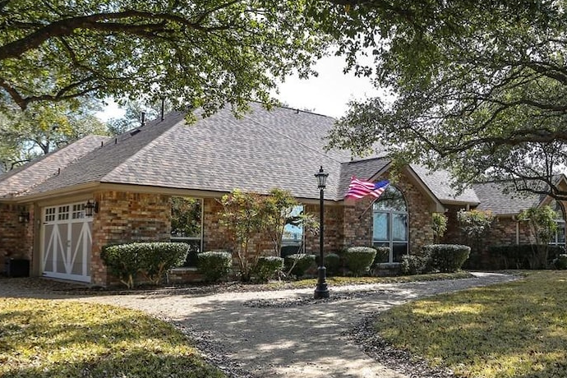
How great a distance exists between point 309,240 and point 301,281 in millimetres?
2475

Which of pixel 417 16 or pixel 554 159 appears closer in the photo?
pixel 417 16

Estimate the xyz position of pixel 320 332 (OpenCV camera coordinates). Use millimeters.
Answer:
(600, 2333, 7750)

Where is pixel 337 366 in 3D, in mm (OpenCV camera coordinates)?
(667, 2189, 5846)

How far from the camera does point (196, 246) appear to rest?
15050mm

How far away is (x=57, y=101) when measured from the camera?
10661mm

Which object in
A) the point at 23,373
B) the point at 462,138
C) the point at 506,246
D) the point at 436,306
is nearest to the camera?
the point at 23,373

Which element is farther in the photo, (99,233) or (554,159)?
(554,159)

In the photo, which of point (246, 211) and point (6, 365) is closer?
point (6, 365)

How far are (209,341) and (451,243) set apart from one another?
18.5 m

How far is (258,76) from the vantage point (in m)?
10.3

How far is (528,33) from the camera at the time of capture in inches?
355

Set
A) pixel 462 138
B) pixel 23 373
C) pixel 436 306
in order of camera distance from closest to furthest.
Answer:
pixel 23 373 < pixel 436 306 < pixel 462 138

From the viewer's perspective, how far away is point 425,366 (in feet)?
19.0

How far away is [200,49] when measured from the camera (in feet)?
31.7

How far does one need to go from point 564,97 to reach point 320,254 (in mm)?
6773

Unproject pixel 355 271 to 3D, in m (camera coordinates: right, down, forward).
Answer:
(2.61, 2.98, 17.18)

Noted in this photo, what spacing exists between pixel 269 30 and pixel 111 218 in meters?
7.02

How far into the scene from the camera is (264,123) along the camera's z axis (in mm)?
20512

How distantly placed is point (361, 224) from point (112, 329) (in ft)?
40.4

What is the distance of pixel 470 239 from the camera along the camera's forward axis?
23308 millimetres

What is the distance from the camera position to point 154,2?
9.12m

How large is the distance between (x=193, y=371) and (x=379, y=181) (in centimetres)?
1393
